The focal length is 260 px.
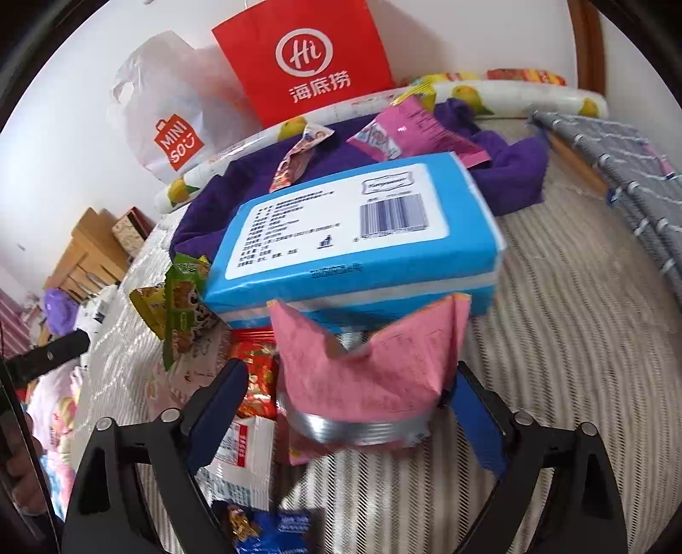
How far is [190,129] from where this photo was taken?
0.325 metres

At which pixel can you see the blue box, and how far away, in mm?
(353,238), 115 mm

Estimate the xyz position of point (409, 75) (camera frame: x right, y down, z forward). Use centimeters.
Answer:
(11.8, -40.2, 35.9)

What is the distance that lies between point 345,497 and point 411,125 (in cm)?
26.2

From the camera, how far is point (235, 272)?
131mm

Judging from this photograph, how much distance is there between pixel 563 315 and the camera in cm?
11.4

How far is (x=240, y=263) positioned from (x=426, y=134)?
0.582 feet

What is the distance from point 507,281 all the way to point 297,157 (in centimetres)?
27.2

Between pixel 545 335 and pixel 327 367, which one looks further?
pixel 545 335

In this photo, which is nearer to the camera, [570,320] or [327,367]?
[327,367]

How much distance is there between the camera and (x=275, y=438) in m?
0.103

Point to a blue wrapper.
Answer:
(273, 529)

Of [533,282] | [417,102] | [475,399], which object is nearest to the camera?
[475,399]

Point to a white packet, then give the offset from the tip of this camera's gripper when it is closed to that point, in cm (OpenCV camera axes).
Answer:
(242,451), offset (-5.0, 4.0, -2.9)

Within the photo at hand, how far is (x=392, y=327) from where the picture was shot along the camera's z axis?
0.098 meters

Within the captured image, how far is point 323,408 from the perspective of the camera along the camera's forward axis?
0.279 feet

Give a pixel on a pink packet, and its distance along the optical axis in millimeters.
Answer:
(371, 375), 89 millimeters

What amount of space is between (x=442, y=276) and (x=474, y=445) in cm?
7.0

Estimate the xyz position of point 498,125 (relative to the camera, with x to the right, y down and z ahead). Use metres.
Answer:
(0.212, -0.229, 0.267)

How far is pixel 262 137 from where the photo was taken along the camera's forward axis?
1.080 ft

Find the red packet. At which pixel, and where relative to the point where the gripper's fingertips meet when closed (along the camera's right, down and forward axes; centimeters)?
[255,375], offset (-4.9, 0.8, -0.2)

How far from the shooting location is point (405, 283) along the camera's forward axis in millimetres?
113
